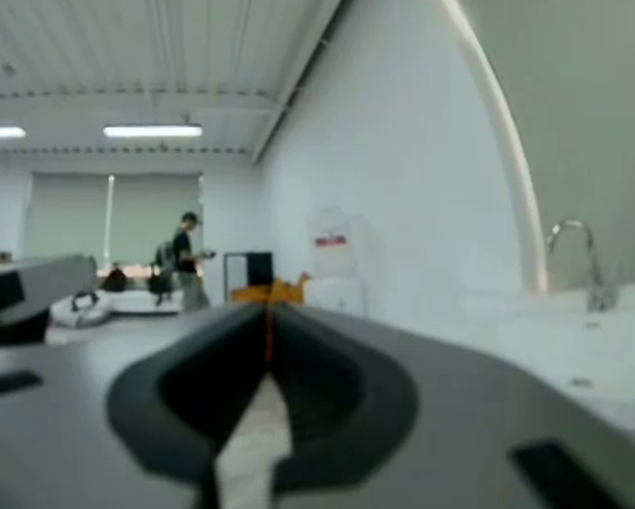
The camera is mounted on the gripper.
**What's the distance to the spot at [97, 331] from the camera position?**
Close to 2.92 meters.

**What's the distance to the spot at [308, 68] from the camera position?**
Close to 2.08 meters.

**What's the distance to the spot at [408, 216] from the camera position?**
Close to 1.32 meters.

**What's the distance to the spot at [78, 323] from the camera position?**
Close to 2.80 meters.

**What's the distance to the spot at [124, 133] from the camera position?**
Close to 2.19 meters.

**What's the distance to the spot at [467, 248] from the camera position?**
Close to 1.03 meters.

